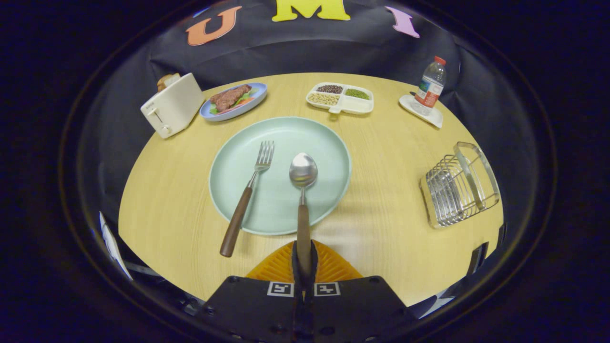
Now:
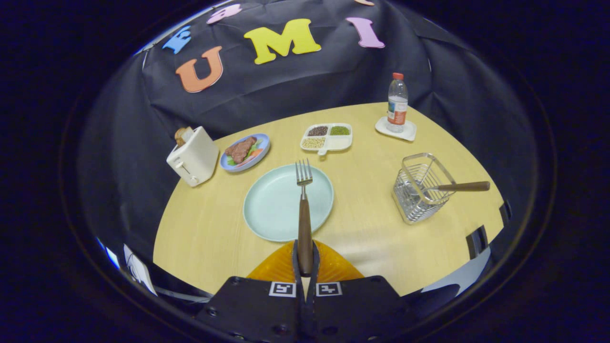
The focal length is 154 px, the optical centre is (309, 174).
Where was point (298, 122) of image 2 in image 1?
[307, 77]
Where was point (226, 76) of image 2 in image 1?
[235, 30]
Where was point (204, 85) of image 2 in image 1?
[209, 38]
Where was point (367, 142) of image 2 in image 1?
[390, 114]
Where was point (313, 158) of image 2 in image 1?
[321, 116]
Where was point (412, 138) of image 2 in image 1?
[440, 125]
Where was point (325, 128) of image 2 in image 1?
[339, 88]
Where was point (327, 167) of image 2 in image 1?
[339, 130]
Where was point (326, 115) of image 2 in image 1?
[341, 77]
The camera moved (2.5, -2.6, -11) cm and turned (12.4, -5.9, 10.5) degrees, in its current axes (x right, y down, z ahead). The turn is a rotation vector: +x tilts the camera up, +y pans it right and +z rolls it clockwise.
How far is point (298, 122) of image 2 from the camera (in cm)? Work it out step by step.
Match in image 1: (307, 77)
Lens distortion: too large to triangulate
Depth ≈ 64.8 cm
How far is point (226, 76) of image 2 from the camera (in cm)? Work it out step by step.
Match in image 1: (235, 30)
Lens distortion: too large to triangulate
Depth ≈ 56.0 cm
